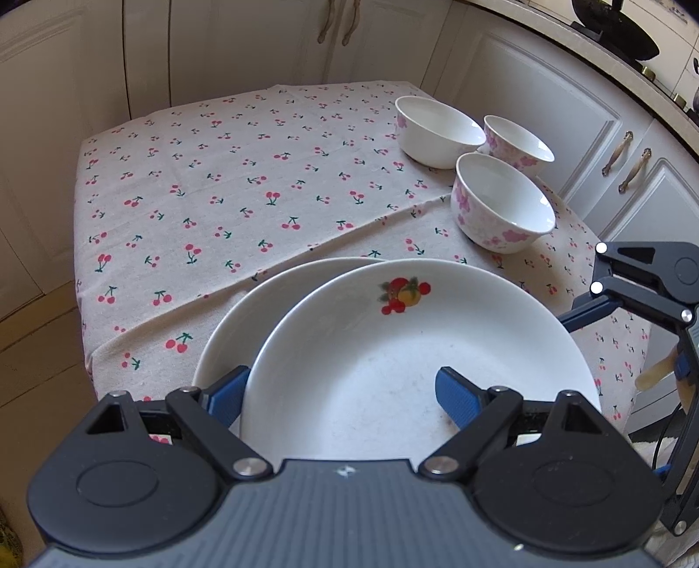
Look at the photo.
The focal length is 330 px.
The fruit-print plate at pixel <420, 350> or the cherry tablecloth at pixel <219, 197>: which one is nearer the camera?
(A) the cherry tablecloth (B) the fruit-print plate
(B) the fruit-print plate

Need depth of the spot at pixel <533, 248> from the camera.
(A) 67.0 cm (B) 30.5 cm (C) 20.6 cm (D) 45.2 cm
(B) 30.5 cm

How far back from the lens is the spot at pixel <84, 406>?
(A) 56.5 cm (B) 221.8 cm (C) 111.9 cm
(A) 56.5 cm

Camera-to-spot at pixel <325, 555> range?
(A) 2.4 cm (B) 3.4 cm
(B) 3.4 cm

